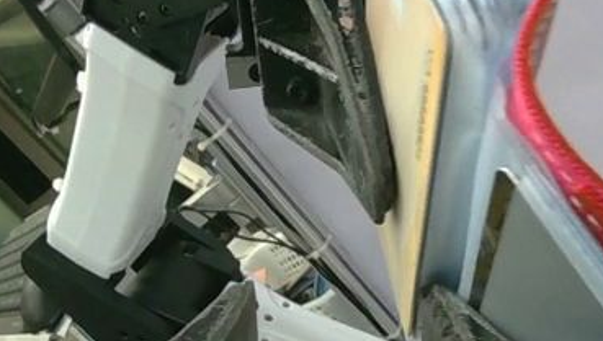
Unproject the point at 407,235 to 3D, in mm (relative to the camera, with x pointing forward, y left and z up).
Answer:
(141, -22, -13)

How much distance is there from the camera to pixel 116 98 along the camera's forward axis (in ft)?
1.189

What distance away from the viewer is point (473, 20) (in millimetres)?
97

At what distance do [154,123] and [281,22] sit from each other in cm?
18.2

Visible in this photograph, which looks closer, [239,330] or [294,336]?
[239,330]

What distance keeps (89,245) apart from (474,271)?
346 mm

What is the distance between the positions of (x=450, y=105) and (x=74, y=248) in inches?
14.74

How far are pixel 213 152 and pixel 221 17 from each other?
1.465 ft

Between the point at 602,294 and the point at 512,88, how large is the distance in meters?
0.029

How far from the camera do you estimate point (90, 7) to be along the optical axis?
1.096 ft

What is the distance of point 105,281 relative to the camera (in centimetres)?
44.6

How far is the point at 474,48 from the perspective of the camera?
0.315ft

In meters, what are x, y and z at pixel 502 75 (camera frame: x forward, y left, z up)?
(0.095, -0.027, 0.013)

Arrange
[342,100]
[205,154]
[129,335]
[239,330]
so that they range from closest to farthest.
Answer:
[239,330], [342,100], [129,335], [205,154]

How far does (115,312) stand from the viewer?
44.1cm

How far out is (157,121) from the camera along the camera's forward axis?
1.207 ft

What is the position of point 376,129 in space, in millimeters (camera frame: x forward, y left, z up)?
(148, -16, 8)

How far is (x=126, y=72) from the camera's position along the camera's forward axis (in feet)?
1.153

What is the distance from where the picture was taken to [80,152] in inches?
15.44

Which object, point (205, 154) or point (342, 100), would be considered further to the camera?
point (205, 154)

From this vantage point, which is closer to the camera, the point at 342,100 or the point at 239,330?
the point at 239,330

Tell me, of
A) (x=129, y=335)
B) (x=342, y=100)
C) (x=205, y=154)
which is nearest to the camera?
(x=342, y=100)

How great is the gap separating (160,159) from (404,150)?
0.276 metres
